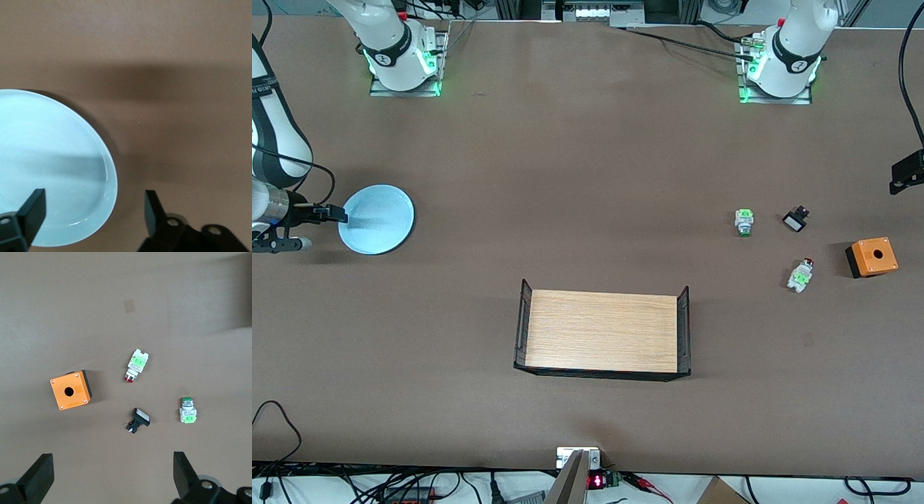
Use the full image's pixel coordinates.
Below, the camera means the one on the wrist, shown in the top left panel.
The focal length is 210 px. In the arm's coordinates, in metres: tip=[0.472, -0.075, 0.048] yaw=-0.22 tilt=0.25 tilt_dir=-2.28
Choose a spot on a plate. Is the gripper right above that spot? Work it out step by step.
Plate: at (17, 159)
Going straight down, the gripper lands at: (105, 165)
Offset right in the image: about -0.095 m
Offset up in the image: about 0.000 m
Image right, in the arm's axes = (cos(yaw), sin(yaw)) = (cos(-0.22), sin(-0.22)) = (0.976, -0.218)
Image up, in the arm's axes = (-sin(yaw), cos(yaw)) = (0.218, 0.976)
Move = offset right * image right + offset up * image up = -0.095 * (0.976, -0.218) + 0.000 * (0.218, 0.976) = (-0.093, 0.021) m
Target = tip + move = (0.472, -0.075) + (-0.093, 0.021) = (0.379, -0.054) m
Length of the move = sqrt((-0.093)^2 + 0.021^2) = 0.095 m
Lined up (within 0.02 m)? 0.095 >= 0.02, so no
